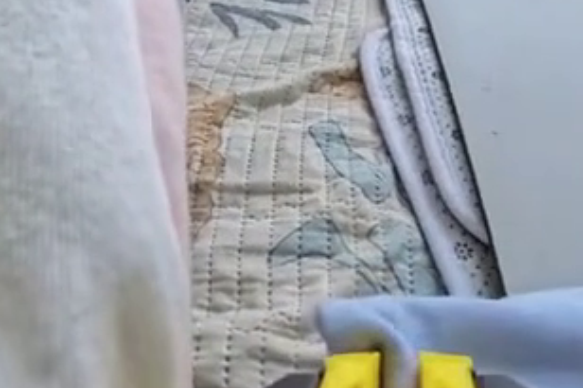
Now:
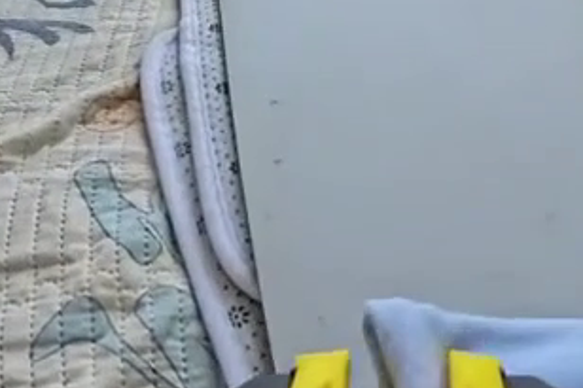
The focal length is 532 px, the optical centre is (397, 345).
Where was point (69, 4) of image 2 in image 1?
[286, 0]
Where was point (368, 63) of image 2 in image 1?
[559, 70]
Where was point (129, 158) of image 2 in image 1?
[355, 122]
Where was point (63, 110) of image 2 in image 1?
[292, 79]
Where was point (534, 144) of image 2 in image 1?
out of view
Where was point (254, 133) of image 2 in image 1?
[471, 110]
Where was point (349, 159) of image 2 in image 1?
[554, 140]
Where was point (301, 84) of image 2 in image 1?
[506, 79]
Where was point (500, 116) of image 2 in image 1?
out of view
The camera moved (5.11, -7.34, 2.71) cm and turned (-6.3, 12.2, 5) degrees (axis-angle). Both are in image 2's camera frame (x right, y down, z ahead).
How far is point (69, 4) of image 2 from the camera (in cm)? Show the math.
In image 1: (286, 0)
Lens distortion: too large to triangulate
Depth ≈ 33.9 cm
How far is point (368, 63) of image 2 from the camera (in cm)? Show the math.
In image 1: (559, 70)
Lens distortion: too large to triangulate
Depth ≈ 36.9 cm
